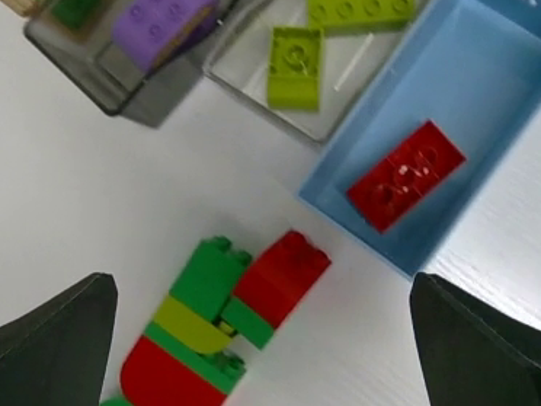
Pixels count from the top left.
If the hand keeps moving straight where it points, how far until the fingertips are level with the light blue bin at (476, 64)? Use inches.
8.1
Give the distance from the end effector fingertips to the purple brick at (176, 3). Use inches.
8.9
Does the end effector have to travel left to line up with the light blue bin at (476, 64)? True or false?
False.
